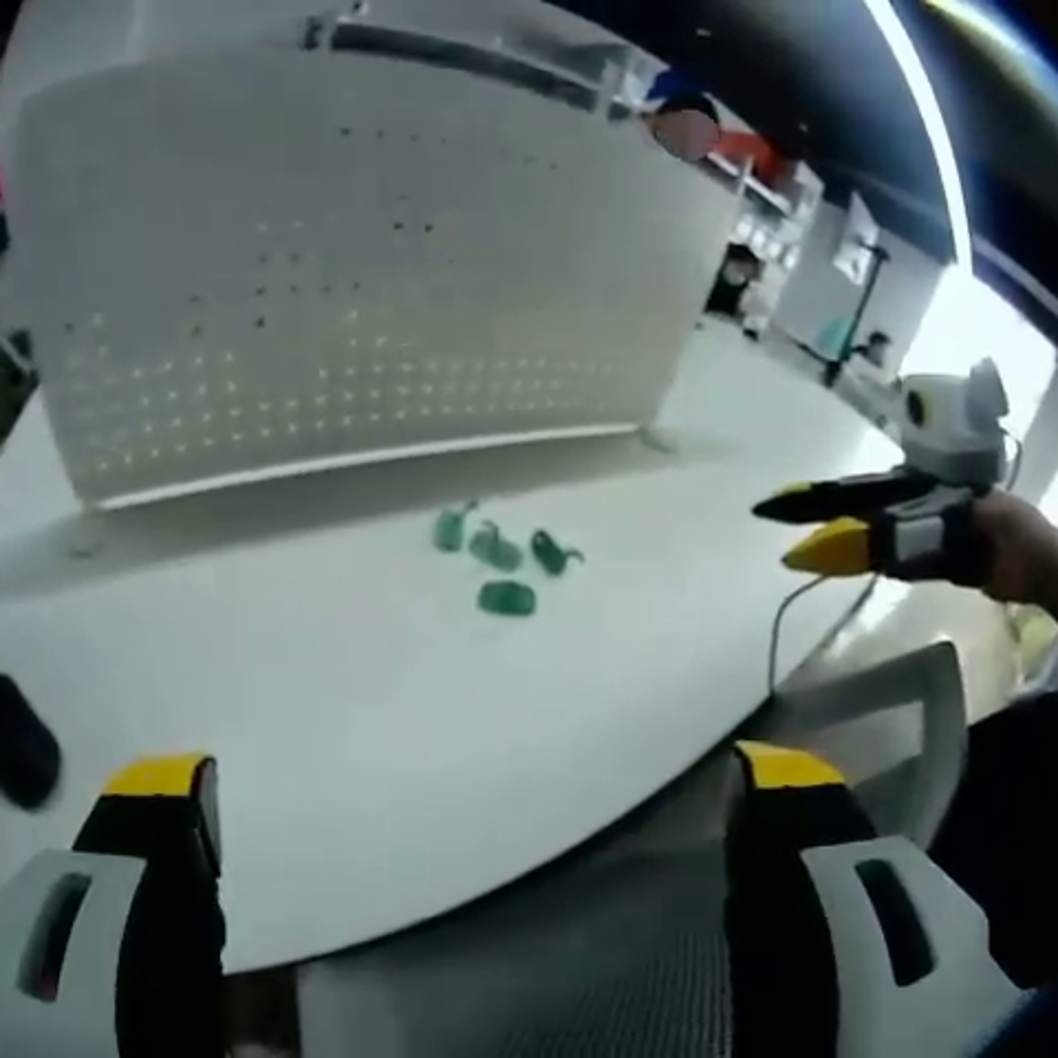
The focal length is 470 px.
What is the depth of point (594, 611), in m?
0.38
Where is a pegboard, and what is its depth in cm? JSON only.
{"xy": [292, 263], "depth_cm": 29.0}
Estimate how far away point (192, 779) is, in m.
0.08
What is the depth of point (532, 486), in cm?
48.6
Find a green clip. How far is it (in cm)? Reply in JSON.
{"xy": [501, 596], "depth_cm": 36.2}
